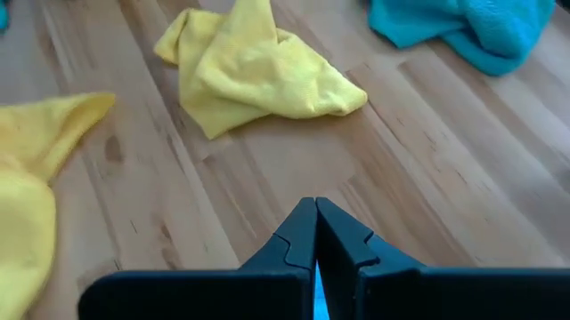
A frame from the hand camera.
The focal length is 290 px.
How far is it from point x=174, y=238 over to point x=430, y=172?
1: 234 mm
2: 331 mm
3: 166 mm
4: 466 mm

1

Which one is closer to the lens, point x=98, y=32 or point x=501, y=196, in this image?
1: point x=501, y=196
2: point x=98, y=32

1

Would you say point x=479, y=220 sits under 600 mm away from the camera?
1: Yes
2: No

1

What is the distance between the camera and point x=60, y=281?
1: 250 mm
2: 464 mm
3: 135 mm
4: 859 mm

1

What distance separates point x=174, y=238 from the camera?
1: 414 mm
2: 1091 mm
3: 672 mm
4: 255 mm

4

